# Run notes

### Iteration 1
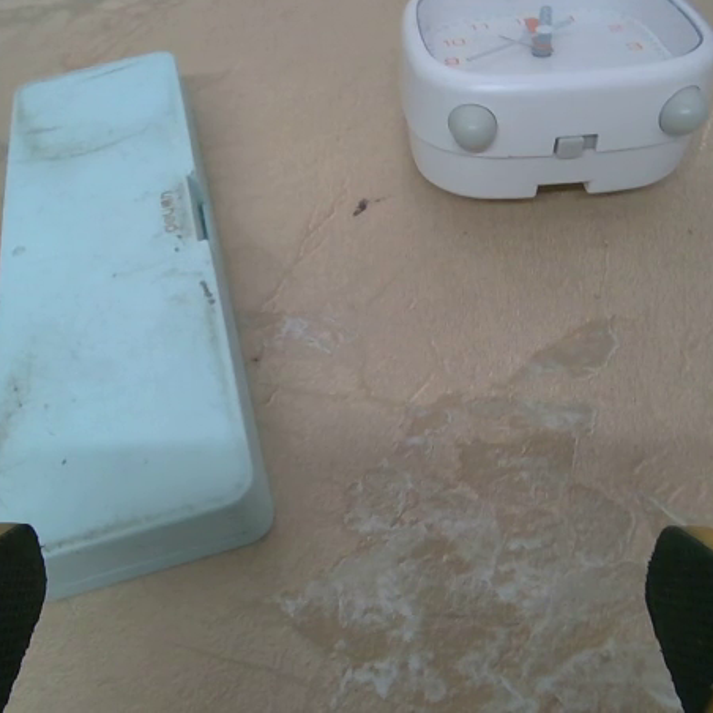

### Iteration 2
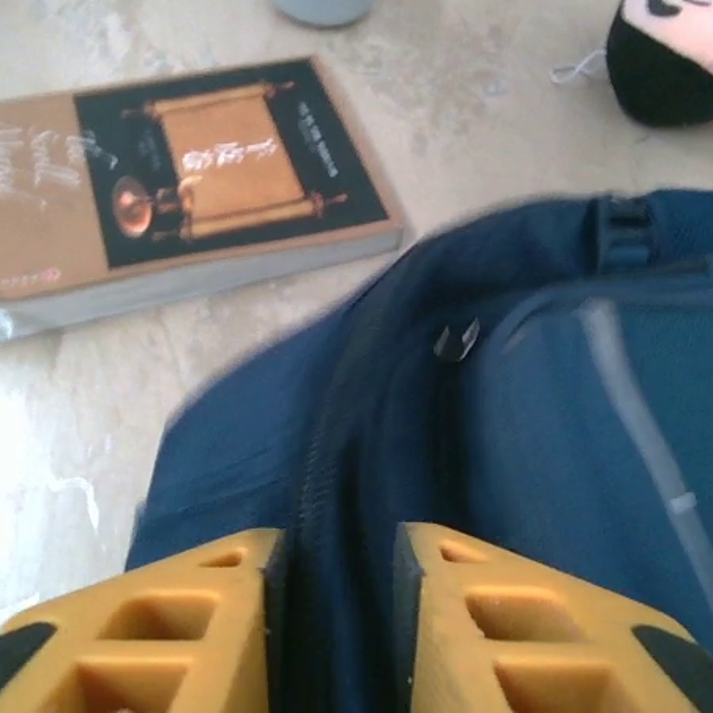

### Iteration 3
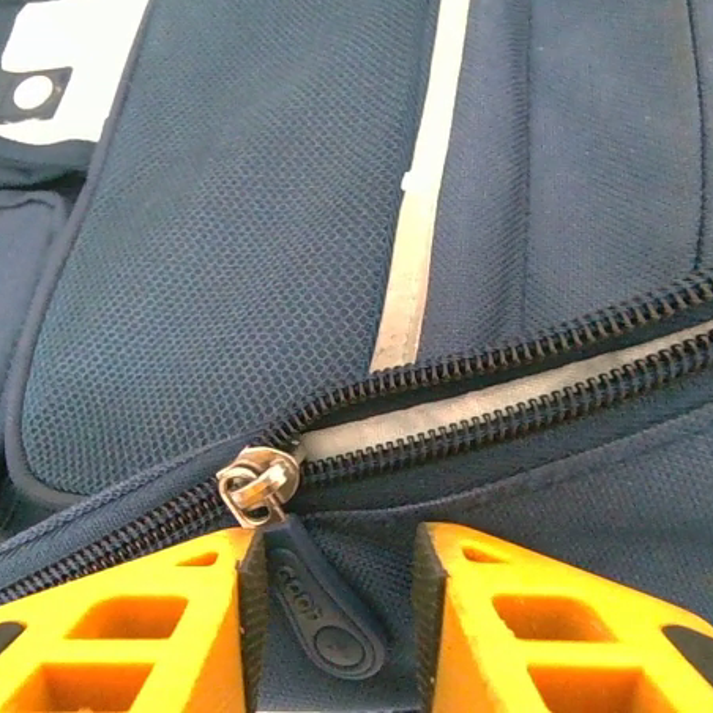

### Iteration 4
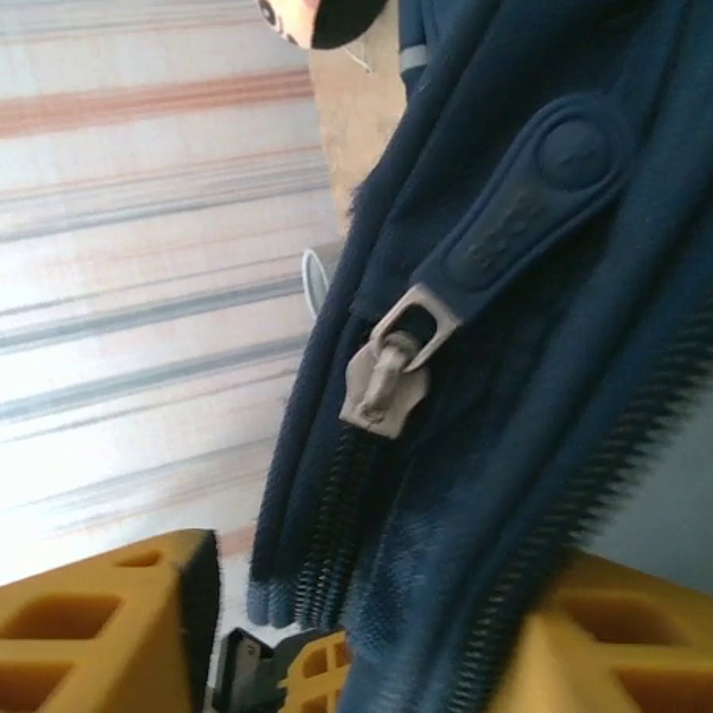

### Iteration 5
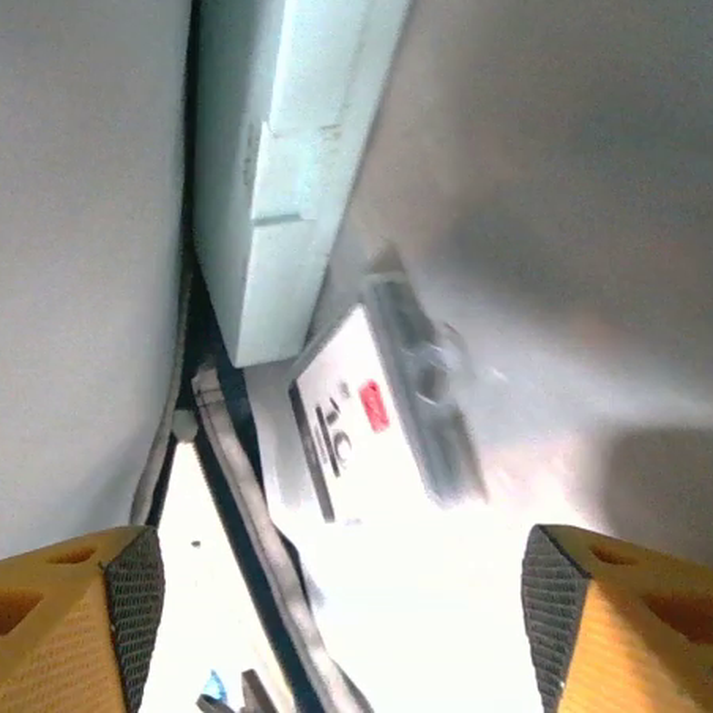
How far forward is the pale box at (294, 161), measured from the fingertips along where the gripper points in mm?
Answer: 76
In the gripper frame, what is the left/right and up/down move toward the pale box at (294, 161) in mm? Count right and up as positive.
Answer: [-12, 43]
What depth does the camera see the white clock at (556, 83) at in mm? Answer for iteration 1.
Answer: 172
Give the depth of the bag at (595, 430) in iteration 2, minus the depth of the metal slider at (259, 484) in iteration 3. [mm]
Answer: 84
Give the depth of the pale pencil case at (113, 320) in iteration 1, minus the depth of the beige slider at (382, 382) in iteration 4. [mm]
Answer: 86
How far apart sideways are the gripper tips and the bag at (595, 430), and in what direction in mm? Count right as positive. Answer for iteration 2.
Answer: 70
